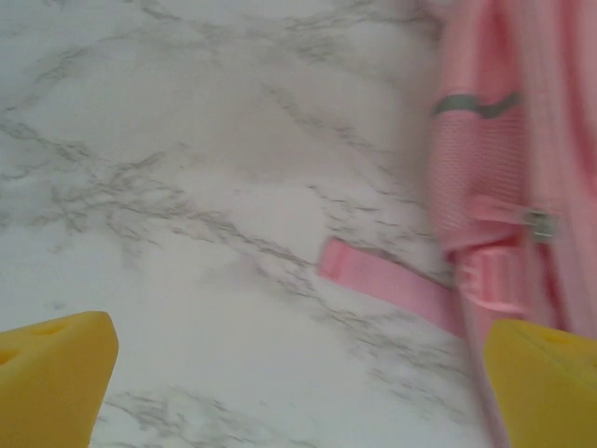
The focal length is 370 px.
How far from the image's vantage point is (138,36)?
271 millimetres

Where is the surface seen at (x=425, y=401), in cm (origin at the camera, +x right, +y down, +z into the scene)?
(7.9, 10.8, 22.1)

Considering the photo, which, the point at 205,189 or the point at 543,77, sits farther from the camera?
the point at 205,189

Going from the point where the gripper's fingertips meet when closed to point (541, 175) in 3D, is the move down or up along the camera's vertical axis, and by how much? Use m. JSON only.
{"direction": "up", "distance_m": 0.057}

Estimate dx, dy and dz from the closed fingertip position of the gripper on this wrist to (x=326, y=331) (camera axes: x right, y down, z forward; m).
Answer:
(0.017, 0.033, 0.135)

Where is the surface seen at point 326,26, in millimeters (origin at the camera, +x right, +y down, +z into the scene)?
(23, -150, 277)

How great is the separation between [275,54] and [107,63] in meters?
0.123

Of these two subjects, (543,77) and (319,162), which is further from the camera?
(319,162)

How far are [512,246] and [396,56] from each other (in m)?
0.168

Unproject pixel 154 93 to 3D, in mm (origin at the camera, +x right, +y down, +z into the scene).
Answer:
(-102, -93, 261)

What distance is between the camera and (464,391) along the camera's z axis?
22.2cm

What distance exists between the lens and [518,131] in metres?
0.185

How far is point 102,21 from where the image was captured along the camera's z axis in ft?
0.895

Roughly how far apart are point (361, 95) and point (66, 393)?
0.813 feet

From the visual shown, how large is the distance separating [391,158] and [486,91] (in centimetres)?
7.3

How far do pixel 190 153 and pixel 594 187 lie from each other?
0.228 meters

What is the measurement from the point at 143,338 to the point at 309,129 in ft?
0.576

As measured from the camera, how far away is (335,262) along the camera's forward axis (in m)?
0.238

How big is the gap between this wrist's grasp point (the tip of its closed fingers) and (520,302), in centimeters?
13.5

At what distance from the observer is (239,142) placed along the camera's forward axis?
255mm

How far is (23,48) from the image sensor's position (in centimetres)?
26.5

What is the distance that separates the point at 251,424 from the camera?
8.50 inches

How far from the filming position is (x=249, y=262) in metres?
0.237

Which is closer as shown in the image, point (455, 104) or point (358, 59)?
point (455, 104)

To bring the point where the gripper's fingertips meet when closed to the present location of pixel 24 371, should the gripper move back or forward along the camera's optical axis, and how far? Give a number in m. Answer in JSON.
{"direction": "back", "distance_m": 0.027}
